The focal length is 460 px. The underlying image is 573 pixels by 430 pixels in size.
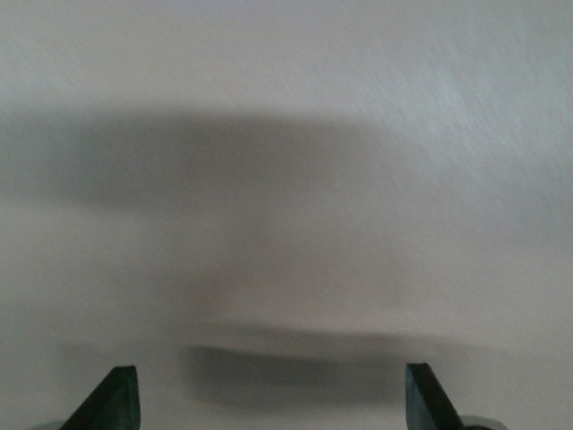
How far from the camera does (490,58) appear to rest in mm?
148

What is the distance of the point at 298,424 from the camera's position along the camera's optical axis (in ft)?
0.579

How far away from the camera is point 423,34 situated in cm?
14.8

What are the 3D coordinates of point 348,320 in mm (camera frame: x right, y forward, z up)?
(23, 168, -39)

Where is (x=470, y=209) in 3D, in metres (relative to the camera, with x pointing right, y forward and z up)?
(0.065, 0.158, 0.002)

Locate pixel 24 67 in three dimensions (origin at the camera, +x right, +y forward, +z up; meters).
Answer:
(-0.091, 0.158, 0.051)

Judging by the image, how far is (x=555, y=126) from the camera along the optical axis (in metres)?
0.150

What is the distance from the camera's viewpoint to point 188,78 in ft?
0.510

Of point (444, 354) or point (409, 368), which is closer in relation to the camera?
point (409, 368)

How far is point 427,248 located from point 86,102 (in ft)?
0.428

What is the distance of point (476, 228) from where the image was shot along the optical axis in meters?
0.159

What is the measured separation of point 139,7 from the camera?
0.152 meters

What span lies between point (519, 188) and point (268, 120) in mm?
91

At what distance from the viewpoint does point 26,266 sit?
171 millimetres

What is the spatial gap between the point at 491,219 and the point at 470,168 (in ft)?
0.065

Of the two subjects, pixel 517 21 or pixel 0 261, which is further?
pixel 0 261

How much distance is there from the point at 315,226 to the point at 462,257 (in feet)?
0.177

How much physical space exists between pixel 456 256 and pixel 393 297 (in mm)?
27

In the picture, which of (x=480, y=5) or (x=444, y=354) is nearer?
(x=480, y=5)

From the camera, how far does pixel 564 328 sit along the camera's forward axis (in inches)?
6.41

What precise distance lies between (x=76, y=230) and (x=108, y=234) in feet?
0.038
